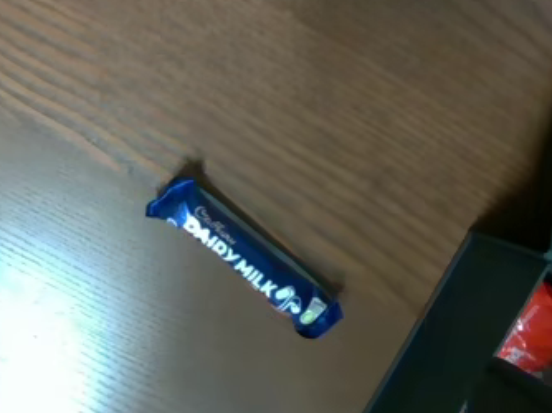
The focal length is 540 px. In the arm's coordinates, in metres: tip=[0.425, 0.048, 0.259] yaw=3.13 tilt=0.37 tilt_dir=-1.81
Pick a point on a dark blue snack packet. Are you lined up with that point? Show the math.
Dark blue snack packet: at (185, 207)
Spot straight below the gripper: (181, 213)
Error right in the picture ~ 0.003 m
Error up in the picture ~ 0.004 m
Picture right, in the arm's axes = (cos(yaw), sin(yaw)) = (cos(3.13), sin(3.13)) = (-1.000, 0.012)
Picture up, in the arm's axes = (-sin(yaw), cos(yaw)) = (-0.012, -1.000)
Move = error right * picture right + error up * picture up = 0.003 * (-1.000, 0.012) + 0.004 * (-0.012, -1.000) = (-0.003, -0.004) m
Goal = tip + move = (0.425, 0.048) + (-0.003, -0.004) = (0.422, 0.044) m
Length of the move = sqrt((-0.003)**2 + (-0.004)**2) = 0.005 m
Lined up (within 0.02 m)? 0.005 < 0.02, so yes
